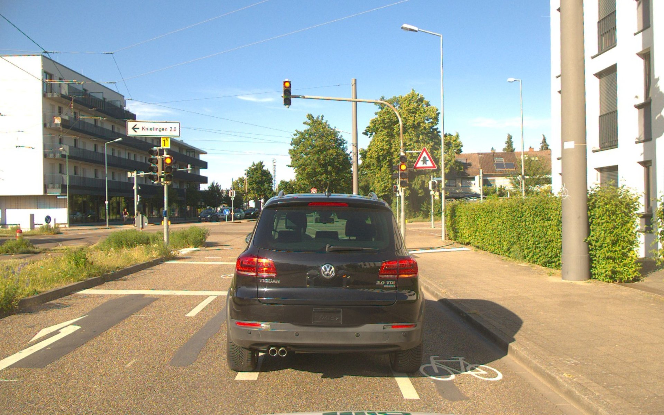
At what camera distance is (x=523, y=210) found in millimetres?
14373

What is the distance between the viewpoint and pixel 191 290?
1046 cm

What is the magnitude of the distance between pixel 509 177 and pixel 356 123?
22.5 meters

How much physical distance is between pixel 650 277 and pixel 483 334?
5.38 m

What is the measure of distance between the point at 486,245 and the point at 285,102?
8174 mm

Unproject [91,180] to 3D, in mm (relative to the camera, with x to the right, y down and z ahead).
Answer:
(-28989, -2619, 65830)

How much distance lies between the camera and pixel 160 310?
840 cm

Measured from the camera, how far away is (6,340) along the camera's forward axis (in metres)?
6.44

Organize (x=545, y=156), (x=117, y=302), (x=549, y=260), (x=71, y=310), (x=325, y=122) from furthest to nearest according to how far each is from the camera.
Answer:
(x=545, y=156) > (x=325, y=122) > (x=549, y=260) > (x=117, y=302) > (x=71, y=310)

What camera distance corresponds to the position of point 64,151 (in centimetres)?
5472

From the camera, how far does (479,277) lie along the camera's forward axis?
1163 centimetres

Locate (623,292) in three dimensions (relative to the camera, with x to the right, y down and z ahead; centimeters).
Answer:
(466, 136, 909)

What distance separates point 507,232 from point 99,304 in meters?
11.0

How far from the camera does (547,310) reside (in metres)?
7.85

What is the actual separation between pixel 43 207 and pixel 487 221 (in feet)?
173

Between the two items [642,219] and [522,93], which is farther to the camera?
[522,93]

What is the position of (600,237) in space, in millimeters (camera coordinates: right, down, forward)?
(5078, 614, 10799)

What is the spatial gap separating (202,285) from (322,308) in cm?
694

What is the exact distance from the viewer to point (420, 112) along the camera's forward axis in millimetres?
50626

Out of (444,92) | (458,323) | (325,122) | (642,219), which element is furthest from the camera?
(325,122)

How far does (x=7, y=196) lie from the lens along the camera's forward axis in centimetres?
5570

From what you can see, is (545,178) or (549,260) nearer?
(549,260)

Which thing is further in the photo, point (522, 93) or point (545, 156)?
point (545, 156)
